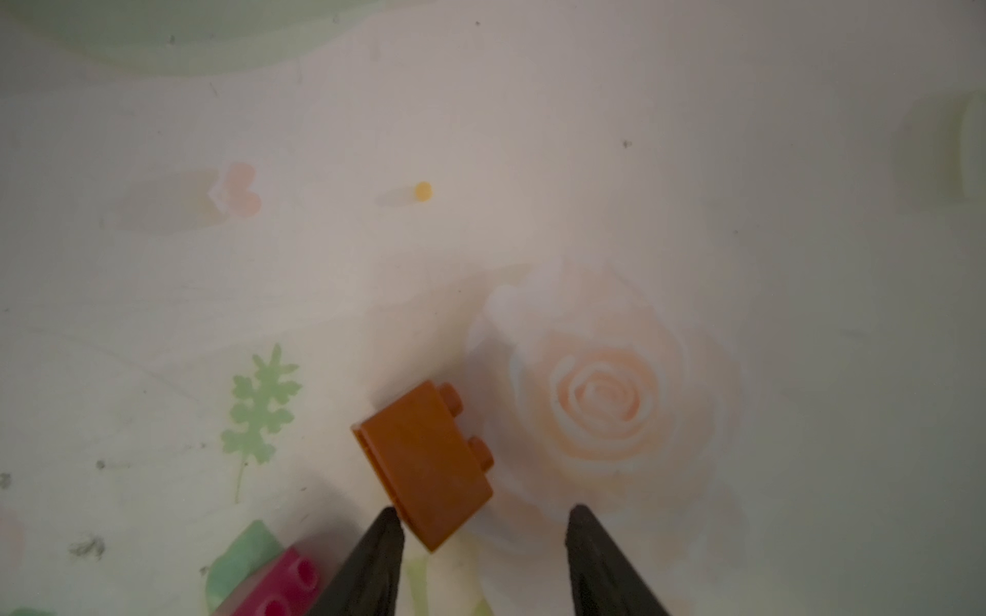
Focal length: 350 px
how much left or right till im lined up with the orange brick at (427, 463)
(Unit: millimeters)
Around 17 millimeters left.

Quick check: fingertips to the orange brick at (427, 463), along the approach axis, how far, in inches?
0.4 inches more.

